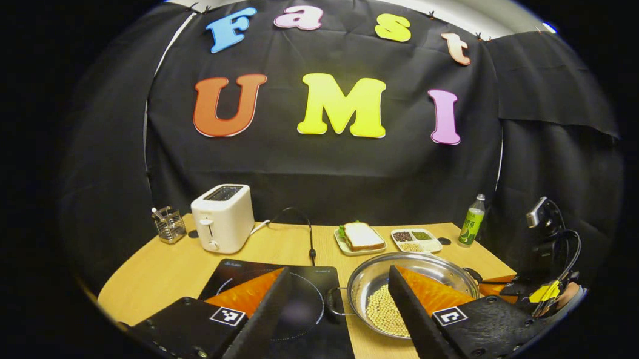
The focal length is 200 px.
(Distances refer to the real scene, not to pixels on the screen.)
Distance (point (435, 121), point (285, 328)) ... 909 millimeters
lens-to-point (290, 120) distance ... 699 millimeters
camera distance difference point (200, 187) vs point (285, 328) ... 492 millimeters
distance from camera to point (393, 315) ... 239 millimeters
